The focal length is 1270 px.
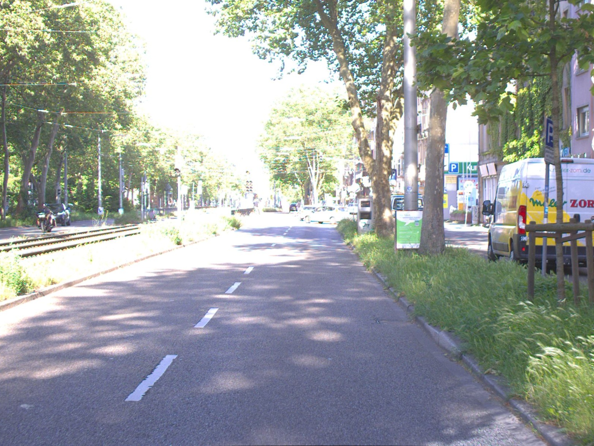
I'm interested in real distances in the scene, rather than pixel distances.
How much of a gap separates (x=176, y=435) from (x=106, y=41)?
65.5 metres

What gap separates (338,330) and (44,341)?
138 inches

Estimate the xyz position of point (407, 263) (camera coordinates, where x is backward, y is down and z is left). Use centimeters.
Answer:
(-2605, 82, -227)

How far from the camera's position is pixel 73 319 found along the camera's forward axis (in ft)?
53.6

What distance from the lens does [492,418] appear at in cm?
892

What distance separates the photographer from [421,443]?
805 cm

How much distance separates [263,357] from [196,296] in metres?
7.78

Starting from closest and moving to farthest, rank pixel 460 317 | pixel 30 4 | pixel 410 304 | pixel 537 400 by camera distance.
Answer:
pixel 537 400 → pixel 460 317 → pixel 410 304 → pixel 30 4

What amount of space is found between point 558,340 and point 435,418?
197 centimetres

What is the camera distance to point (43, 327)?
15171 mm

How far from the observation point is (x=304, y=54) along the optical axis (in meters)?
49.0

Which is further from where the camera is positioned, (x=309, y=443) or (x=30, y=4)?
(x=30, y=4)

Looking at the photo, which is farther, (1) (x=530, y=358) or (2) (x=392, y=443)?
(1) (x=530, y=358)

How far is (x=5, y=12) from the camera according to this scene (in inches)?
2461

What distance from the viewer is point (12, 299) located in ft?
59.1

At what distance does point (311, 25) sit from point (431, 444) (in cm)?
4183

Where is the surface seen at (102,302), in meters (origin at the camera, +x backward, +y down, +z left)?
(-18.87, 1.17, 2.88)

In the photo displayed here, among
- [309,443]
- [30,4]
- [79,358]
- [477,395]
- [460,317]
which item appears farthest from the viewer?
[30,4]

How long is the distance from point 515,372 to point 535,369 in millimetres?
173

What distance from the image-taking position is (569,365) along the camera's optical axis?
29.2 ft

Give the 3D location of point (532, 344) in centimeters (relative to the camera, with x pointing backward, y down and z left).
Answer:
(-986, 93, -183)

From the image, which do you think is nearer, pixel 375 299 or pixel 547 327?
pixel 547 327

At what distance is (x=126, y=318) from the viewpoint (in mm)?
16458
